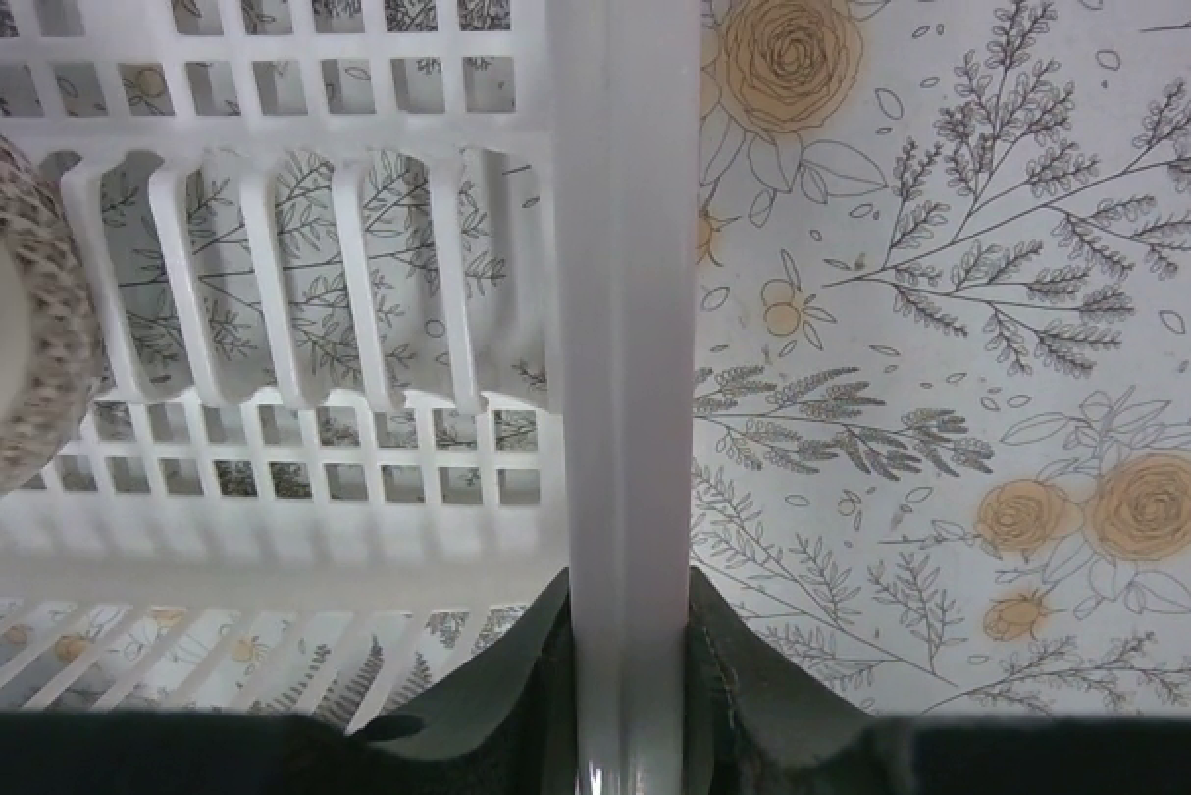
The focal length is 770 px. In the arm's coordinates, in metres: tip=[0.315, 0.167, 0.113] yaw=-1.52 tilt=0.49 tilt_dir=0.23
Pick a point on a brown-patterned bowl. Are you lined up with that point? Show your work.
Brown-patterned bowl: at (50, 328)
Going straight down, the gripper lands at: (630, 576)
Error right in the image ≈ -0.189 m
Error up in the image ≈ 0.029 m
Image right, in the arm's axes = (cos(yaw), sin(yaw)) = (cos(-1.52), sin(-1.52)) = (0.051, -0.999)
Image up, in the arm's axes = (-sin(yaw), cos(yaw)) = (0.999, 0.051)
Move = error right × image right + error up × image up = -0.189 × (0.051, -0.999) + 0.029 × (0.999, 0.051) = (0.019, 0.190) m
Target = tip + move = (0.315, 0.167) + (0.019, 0.190) = (0.334, 0.357) m
Distance to move = √(0.019² + 0.190²) = 0.191 m
Lined up (within 0.02 m)? 0.191 ≥ 0.02, so no
